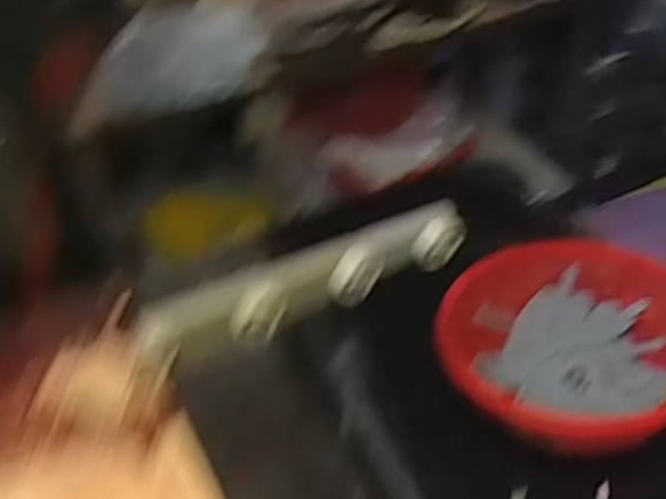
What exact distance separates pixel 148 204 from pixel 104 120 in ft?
0.889

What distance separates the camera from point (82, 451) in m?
0.626

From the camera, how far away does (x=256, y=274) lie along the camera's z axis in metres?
0.779

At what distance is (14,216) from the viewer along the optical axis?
1515 mm

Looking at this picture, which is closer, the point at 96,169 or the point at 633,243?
the point at 96,169

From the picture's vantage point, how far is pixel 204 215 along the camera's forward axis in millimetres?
1646

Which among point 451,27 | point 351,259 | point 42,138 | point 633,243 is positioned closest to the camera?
point 351,259

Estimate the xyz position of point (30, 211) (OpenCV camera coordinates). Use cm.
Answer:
(-55.1, -7.0, 151.9)

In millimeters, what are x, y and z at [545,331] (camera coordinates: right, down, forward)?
(336, 131, 1208)

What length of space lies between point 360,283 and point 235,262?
923mm

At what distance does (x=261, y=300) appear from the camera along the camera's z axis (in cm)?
77.6

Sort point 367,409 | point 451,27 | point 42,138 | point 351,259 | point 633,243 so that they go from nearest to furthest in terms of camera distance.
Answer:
point 351,259 → point 367,409 → point 42,138 → point 451,27 → point 633,243

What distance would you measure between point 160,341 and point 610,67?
1443mm

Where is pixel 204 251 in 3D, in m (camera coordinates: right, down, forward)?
(-0.266, 0.003, 1.682)

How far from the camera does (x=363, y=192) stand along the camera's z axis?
6.477 ft

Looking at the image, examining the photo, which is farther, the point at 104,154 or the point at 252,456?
the point at 252,456

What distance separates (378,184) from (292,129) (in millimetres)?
289

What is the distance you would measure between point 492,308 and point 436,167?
26.17 inches

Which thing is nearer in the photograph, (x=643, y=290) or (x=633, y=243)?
(x=643, y=290)

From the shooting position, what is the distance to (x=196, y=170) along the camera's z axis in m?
1.603

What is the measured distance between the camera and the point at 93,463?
616 mm

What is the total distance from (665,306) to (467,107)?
0.756 meters

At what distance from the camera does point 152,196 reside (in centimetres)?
160.7
